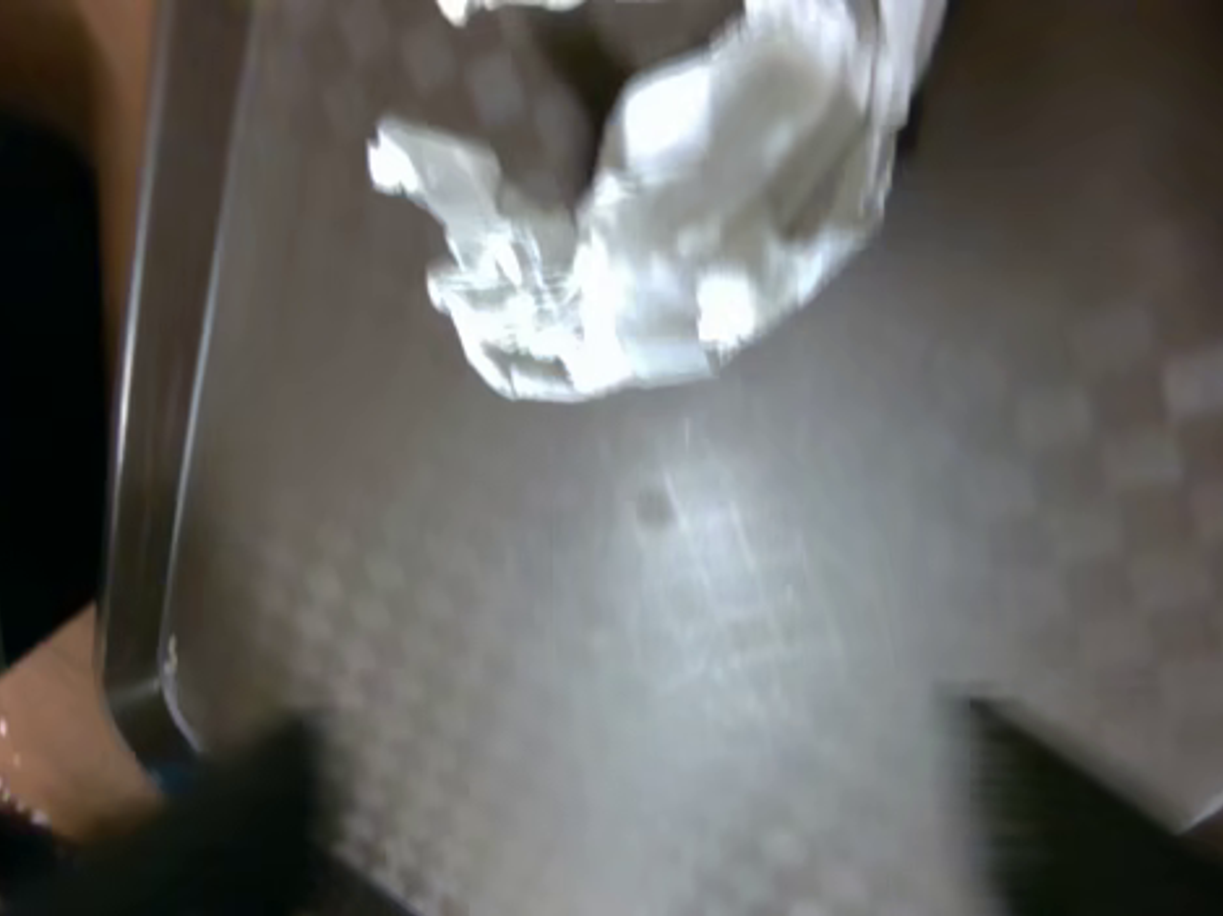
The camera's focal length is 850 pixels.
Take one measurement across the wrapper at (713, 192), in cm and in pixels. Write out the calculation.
Real size ≈ 8.4 cm
Edges: (428, 285), (895, 134)
Size in pixels = √((895 - 428)² + (285 - 134)²) = 491 px
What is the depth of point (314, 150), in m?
0.20
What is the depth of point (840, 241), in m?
0.14
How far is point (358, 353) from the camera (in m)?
0.22
